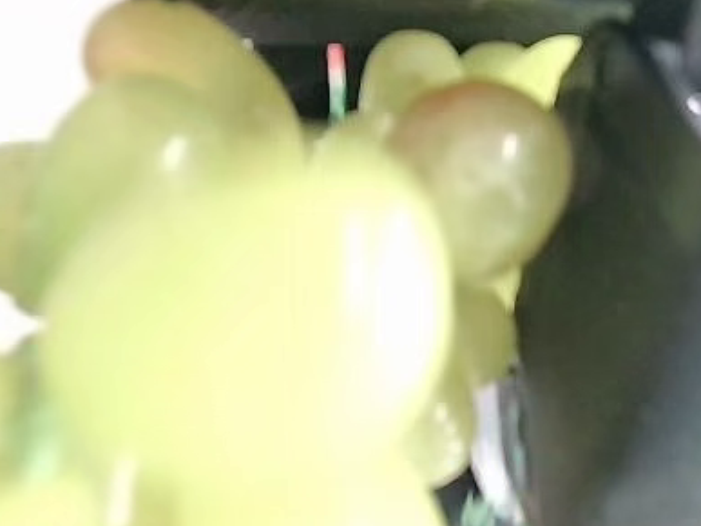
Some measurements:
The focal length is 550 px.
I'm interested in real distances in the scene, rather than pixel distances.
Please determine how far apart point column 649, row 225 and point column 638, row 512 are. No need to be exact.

Approximately 0.04 meters.

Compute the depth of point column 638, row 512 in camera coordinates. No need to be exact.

Approximately 0.07 meters.

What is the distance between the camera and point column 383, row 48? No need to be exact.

Approximately 0.09 meters.

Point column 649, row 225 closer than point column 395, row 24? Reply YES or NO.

YES.

